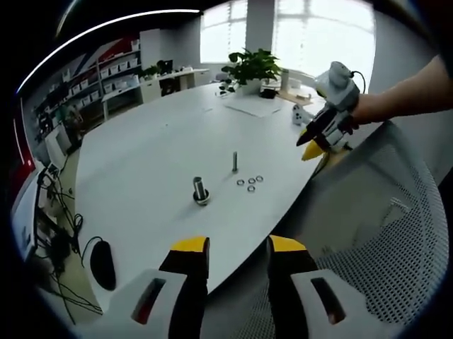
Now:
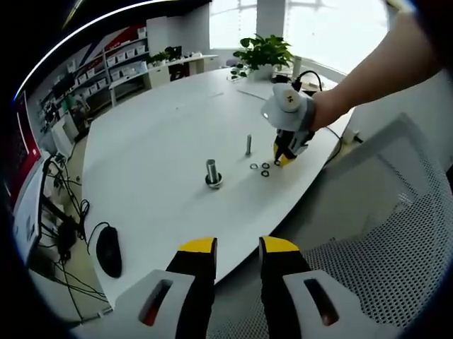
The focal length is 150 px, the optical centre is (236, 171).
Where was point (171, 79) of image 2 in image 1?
[162, 94]
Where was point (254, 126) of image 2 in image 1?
[240, 142]
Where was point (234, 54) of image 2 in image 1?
[222, 69]
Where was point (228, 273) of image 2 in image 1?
[220, 284]
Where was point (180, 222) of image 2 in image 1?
[170, 237]
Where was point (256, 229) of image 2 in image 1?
[245, 241]
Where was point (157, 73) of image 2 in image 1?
[148, 88]
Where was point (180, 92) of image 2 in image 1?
[170, 108]
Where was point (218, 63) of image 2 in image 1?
[208, 77]
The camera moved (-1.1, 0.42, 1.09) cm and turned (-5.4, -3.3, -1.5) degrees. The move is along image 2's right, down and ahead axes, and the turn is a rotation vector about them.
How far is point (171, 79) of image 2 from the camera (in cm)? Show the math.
In image 1: (162, 94)
Lens distortion: too large to triangulate
Estimated depth ≈ 314.5 cm
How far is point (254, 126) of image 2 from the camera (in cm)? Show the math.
In image 1: (240, 142)
Lens distortion: small
Without the rotation = (240, 142) rotated by (5.4, 3.3, 1.5) degrees = (250, 127)
Shift in x = 250 - 254 = -4 px, too small to triangulate
Estimated depth ≈ 47.5 cm
